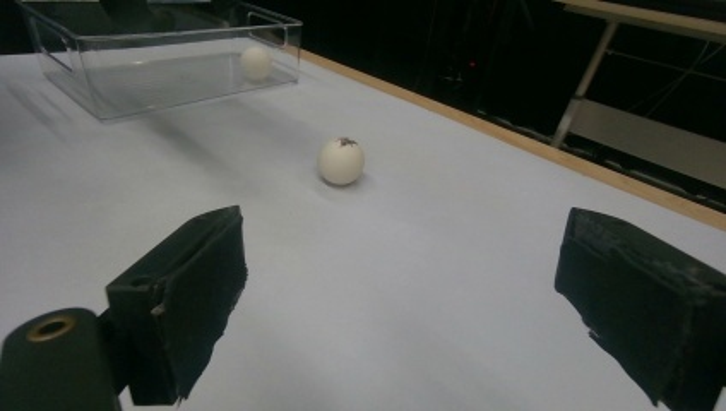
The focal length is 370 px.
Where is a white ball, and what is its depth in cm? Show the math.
Pixel: (341, 160)
Opposite edges: (341, 137), (341, 184)
Apparent span = 184 − 137 = 47 px
True span ≈ 3.7 cm
Depth = focal length × true span ÷ apparent span = 370 × 3.7 ÷ 47 = 29.1 cm
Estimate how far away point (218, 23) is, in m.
0.523
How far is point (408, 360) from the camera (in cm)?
19.4
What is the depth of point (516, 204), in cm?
33.0
